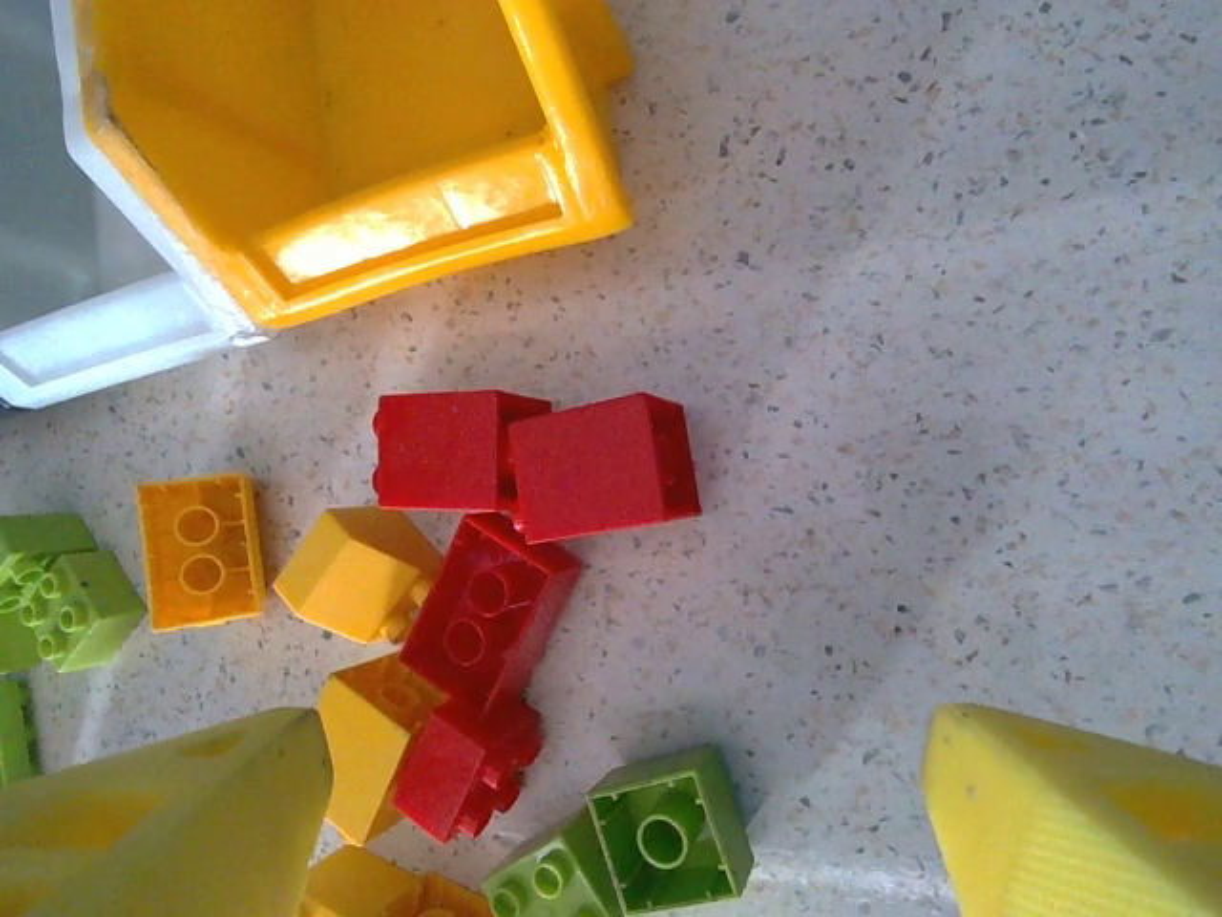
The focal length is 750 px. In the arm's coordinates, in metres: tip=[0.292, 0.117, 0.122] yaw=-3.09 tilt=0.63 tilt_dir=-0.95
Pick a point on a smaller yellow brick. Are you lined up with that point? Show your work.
Smaller yellow brick: at (375, 705)
Where the gripper would land if lowered vertically: (778, 620)
Error right in the image ≈ -0.107 m
Error up in the image ≈ -0.024 m
Image right, in the arm's axes = (cos(yaw), sin(yaw)) = (cos(-3.09), sin(-3.09)) = (-0.999, -0.052)
Image up, in the arm's axes = (-sin(yaw), cos(yaw)) = (0.052, -0.999)
Move = error right × image right + error up × image up = -0.107 × (-0.999, -0.052) + (-0.024) × (0.052, -0.999) = (0.106, 0.030) m
New position = tip + move = (0.292, 0.117) + (0.106, 0.030) = (0.398, 0.147) m
Distance to move = √(0.106² + 0.030²) = 0.110 m
Lined up (within 0.02 m)? 0.110 ≥ 0.02, so no
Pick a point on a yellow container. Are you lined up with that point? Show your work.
Yellow container: at (340, 153)
Where the gripper would land if lowered vertically: (778, 620)
Error right in the image ≈ -0.140 m
Error up in the image ≈ 0.148 m
Image right, in the arm's axes = (cos(yaw), sin(yaw)) = (cos(-3.09), sin(-3.09)) = (-0.999, -0.052)
Image up, in the arm's axes = (-sin(yaw), cos(yaw)) = (0.052, -0.999)
Move = error right × image right + error up × image up = -0.140 × (-0.999, -0.052) + 0.148 × (0.052, -0.999) = (0.148, -0.141) m
New position = tip + move = (0.292, 0.117) + (0.148, -0.141) = (0.440, -0.024) m
Distance to move = √(0.148² + (-0.141)²) = 0.204 m
Lined up (within 0.02 m)? 0.204 ≥ 0.02, so no
